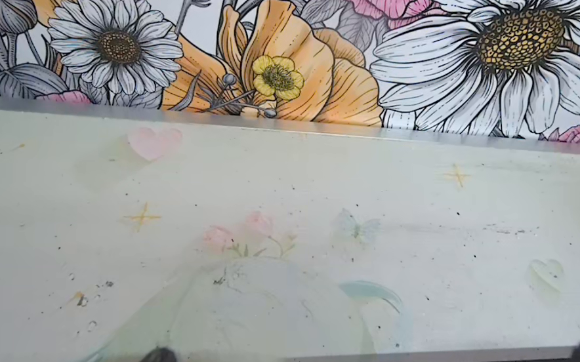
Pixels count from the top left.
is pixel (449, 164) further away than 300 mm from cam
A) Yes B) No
A

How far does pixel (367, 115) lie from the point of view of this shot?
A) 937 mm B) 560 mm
B

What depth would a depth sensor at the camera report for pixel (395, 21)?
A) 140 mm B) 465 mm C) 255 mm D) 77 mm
B

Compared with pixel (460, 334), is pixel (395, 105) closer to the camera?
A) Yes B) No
B

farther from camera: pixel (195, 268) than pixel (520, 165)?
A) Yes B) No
B

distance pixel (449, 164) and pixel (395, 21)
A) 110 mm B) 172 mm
B

